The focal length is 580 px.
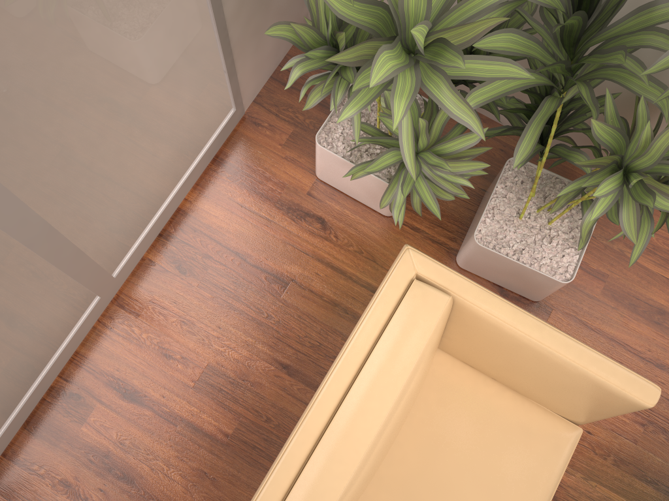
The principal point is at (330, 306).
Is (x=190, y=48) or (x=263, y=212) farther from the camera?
(x=263, y=212)

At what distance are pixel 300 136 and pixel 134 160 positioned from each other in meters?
0.89

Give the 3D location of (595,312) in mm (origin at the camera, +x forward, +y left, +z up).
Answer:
(2543, -1169, -28)

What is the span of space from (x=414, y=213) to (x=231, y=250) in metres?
0.84

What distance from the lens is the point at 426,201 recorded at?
2109mm

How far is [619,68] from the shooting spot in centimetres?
156

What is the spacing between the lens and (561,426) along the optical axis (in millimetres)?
2018

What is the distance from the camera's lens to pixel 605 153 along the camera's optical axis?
2.36 meters

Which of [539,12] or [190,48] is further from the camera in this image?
[190,48]

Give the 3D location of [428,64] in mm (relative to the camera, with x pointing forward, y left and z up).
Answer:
(1448, -246, 609)

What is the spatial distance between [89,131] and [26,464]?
4.58 ft

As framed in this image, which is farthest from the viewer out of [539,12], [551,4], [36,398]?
[36,398]

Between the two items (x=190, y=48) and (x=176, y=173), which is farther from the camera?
(x=176, y=173)

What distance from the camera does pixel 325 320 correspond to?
2503 mm

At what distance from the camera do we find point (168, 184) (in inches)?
94.6

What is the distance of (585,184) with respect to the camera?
1.37m

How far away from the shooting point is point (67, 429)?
2.37 metres

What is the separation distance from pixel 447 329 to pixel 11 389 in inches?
63.1

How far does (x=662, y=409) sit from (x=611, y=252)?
2.35ft

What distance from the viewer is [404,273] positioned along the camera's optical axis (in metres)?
1.73

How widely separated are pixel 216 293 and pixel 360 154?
85 centimetres

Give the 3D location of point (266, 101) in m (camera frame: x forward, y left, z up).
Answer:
(2.74, 0.30, 0.98)

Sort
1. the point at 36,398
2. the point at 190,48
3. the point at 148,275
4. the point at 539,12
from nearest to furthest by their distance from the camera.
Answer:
the point at 539,12, the point at 190,48, the point at 36,398, the point at 148,275
